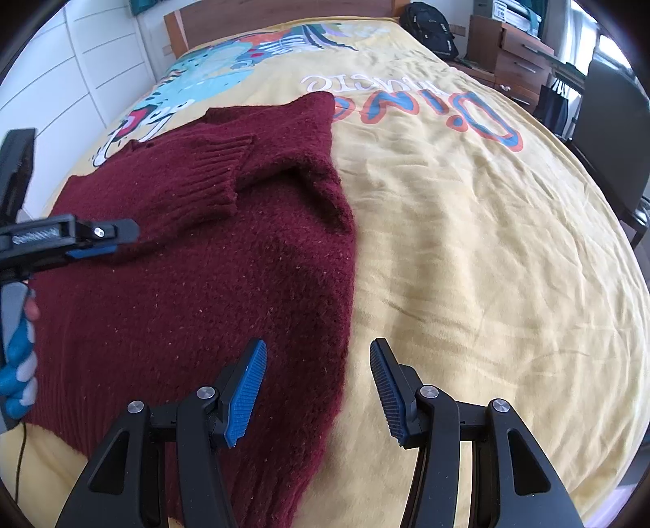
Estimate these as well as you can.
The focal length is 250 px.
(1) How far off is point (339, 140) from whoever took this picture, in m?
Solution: 0.244
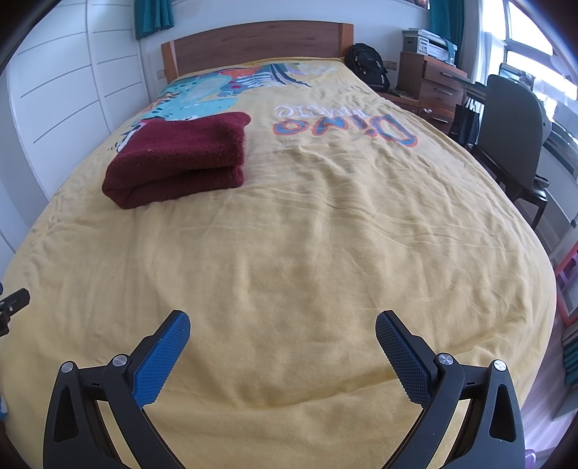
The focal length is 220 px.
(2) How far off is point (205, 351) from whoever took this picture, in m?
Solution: 0.172
